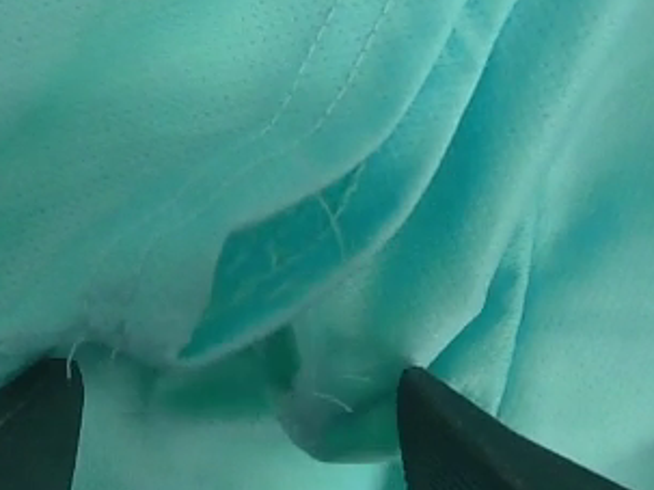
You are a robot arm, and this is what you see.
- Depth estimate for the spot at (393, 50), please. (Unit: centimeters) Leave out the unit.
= 13.3
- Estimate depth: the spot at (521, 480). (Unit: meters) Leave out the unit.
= 0.093
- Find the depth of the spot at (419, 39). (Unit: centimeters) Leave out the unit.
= 13.3
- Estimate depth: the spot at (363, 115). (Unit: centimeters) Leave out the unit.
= 13.4
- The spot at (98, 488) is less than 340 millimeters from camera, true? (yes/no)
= yes
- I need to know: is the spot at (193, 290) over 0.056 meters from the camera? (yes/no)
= yes
